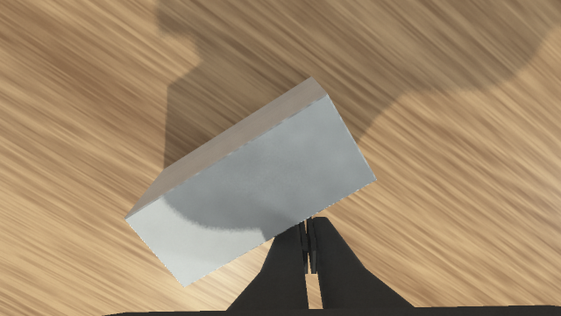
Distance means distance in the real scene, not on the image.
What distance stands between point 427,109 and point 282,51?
0.207 ft

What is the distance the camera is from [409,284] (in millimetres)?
175

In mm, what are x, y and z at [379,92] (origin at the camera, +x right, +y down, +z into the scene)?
(40, -26, 145)

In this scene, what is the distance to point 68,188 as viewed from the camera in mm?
155

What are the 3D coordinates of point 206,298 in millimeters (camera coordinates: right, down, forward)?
(-36, 68, 175)

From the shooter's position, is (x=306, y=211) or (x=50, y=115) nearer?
(x=306, y=211)

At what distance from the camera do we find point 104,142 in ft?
0.489

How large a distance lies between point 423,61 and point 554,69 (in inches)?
2.07

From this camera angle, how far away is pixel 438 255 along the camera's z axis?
0.170 metres

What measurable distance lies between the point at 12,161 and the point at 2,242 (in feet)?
0.136

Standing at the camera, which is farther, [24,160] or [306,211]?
[24,160]

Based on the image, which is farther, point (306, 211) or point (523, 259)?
point (523, 259)

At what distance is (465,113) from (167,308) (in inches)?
6.39

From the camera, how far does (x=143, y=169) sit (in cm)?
15.3

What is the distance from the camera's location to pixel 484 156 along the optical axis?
0.506ft

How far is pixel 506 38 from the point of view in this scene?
13.9 centimetres

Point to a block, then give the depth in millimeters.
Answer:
(250, 183), 109 millimeters

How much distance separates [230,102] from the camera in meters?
0.145
